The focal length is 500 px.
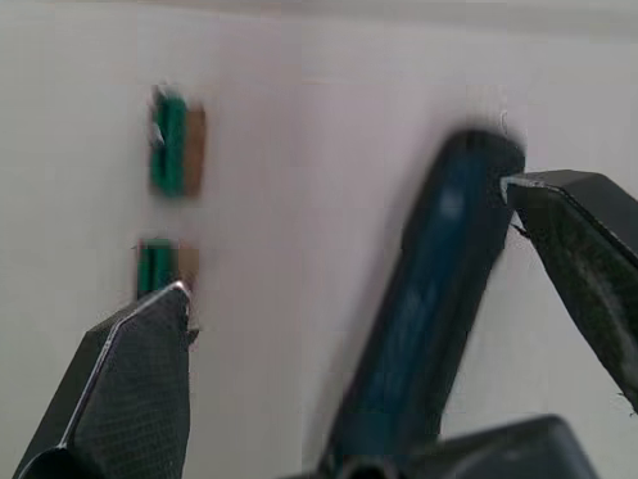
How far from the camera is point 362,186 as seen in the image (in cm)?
21.4

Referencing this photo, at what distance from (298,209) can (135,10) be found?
0.116 meters

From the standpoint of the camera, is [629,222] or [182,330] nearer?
[629,222]

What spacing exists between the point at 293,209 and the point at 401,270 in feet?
0.167

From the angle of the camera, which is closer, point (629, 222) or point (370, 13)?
point (629, 222)

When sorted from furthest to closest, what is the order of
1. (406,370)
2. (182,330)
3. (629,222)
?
(406,370) → (182,330) → (629,222)

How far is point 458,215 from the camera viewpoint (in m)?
0.192

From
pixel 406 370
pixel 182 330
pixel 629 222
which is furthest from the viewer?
pixel 406 370

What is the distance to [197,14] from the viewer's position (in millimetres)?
218

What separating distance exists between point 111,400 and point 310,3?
20.0 centimetres

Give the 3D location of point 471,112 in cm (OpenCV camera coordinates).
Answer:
(6.7, -5.6, 22.0)

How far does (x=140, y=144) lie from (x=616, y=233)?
7.33 inches

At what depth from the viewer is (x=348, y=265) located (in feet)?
0.691

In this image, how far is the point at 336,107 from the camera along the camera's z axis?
0.217 m

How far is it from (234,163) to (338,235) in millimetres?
53

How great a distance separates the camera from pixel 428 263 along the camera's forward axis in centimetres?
19.3

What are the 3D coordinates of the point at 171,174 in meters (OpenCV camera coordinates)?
(-0.062, -0.027, 0.208)

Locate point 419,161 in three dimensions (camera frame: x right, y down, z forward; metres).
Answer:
(0.043, -0.034, 0.216)

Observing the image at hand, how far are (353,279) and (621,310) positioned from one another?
142 millimetres

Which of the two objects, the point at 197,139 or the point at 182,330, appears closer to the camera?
the point at 182,330

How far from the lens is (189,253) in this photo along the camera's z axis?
8.10 inches

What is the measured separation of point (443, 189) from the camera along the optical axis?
19.8cm

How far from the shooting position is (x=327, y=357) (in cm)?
20.6
